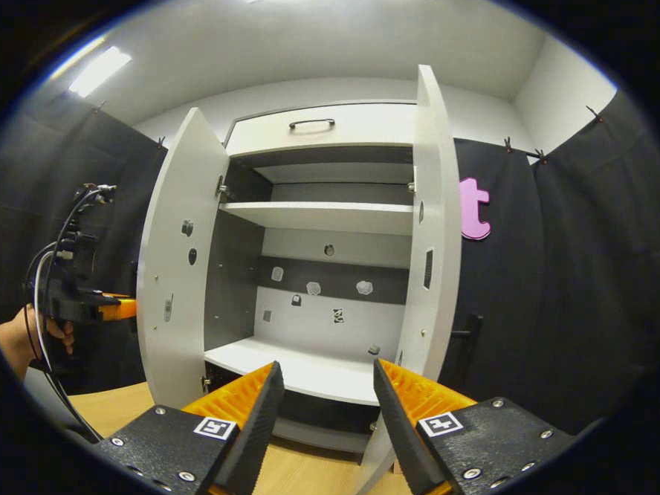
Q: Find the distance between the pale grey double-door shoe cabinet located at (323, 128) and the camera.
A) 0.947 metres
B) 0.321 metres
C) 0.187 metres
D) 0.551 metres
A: D
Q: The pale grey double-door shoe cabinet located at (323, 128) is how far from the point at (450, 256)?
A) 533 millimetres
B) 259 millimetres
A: A
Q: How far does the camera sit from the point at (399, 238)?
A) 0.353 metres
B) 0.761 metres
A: B
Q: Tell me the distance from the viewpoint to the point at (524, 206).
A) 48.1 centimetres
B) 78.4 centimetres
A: B
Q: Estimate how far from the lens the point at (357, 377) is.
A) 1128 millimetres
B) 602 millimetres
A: B
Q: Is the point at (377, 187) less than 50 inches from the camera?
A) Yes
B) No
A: A
